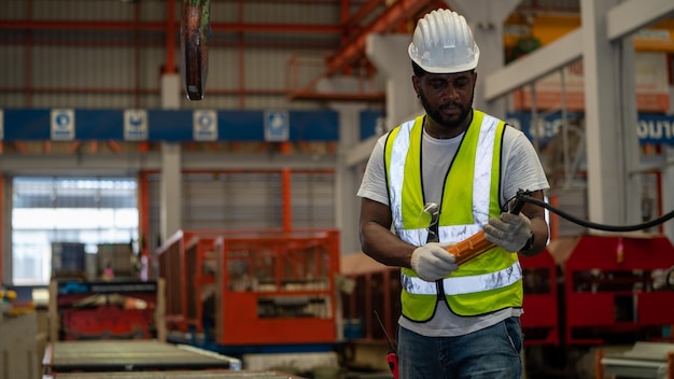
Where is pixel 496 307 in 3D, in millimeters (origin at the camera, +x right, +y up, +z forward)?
(472, -348, 3016)

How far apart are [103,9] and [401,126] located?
91.1 feet

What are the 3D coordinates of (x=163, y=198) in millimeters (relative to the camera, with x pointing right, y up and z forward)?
(-4218, -222, 24781)

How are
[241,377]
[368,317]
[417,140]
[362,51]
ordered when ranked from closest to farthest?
1. [417,140]
2. [241,377]
3. [368,317]
4. [362,51]

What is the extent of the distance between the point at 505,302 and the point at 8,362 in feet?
24.2

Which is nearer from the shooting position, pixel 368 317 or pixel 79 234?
pixel 368 317

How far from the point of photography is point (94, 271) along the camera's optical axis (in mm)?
15117

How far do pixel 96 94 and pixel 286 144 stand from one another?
18.8ft

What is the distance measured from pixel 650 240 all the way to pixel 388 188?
8456mm

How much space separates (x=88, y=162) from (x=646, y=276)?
1753cm

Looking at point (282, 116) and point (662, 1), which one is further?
point (282, 116)

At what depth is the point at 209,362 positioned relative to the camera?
617 cm

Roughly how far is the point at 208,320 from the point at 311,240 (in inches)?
75.6

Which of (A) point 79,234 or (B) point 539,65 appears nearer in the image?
(B) point 539,65

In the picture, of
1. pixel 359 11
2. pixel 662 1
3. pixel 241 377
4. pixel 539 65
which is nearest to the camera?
pixel 241 377

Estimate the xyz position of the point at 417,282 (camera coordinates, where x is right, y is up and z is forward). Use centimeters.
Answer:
(24, -28, 312)

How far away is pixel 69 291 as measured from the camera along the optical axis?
13766 millimetres

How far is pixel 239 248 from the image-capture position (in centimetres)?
1357

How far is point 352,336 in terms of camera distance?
1652cm

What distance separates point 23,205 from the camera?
29.0 metres

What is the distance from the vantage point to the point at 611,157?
39.4ft

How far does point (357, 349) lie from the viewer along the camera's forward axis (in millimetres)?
17266

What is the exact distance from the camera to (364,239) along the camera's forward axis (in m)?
3.25
